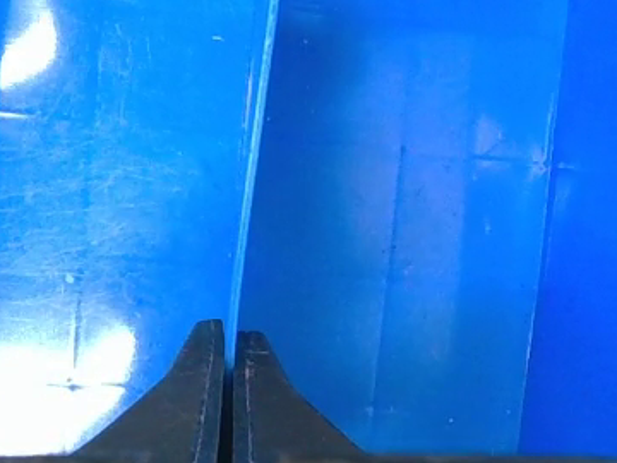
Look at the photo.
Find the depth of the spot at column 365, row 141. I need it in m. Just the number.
0.181
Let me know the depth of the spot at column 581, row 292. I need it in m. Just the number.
0.178
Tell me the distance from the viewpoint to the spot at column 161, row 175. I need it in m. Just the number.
0.173
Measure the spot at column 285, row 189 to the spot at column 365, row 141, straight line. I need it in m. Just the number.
0.025
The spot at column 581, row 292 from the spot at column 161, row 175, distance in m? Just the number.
0.112
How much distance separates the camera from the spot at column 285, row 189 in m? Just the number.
0.177
